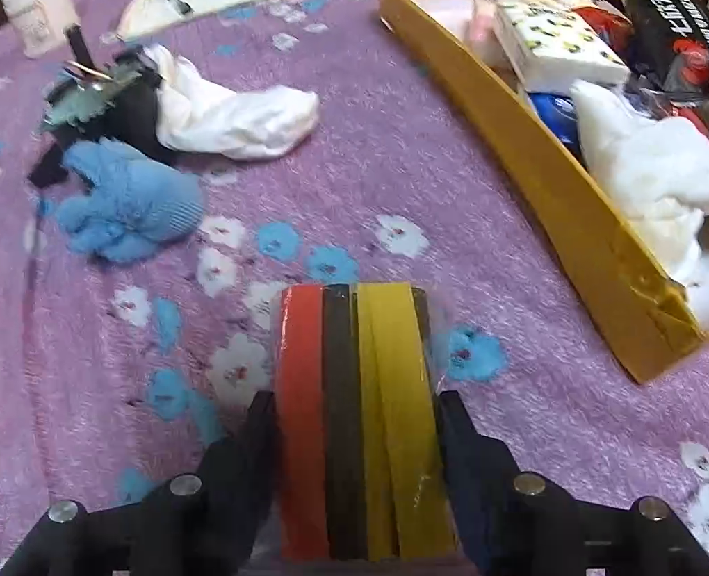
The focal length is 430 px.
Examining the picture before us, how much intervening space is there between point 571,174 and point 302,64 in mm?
193

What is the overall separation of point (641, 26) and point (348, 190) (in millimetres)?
197

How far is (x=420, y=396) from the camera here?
10.8cm

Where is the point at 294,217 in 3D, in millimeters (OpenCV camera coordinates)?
(-25, -29, 174)

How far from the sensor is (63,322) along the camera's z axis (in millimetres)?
153

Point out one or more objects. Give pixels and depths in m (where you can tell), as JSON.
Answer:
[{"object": "purple flowered tablecloth", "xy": [12, 379], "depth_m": 0.138}, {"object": "white jar", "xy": [36, 7]}, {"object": "blue knit glove", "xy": [130, 209], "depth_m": 0.141}, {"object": "white cloth", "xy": [234, 115], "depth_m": 0.173}]

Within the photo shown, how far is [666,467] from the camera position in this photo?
10.4 cm

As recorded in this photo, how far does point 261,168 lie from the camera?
0.193 metres

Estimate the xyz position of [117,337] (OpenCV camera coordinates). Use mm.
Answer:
(-92, 19, 148)

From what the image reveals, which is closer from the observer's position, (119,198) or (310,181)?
(119,198)

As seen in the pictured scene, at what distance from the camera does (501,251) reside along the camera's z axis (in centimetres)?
15.8

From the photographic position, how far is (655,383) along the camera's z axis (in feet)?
0.397

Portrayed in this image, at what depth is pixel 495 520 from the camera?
2.65 inches

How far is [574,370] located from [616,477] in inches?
1.56

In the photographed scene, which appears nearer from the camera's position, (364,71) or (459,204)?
(459,204)

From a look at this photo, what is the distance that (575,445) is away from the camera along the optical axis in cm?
11.5

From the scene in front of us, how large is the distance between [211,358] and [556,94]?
18.8 centimetres

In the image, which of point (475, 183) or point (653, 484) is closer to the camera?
point (653, 484)
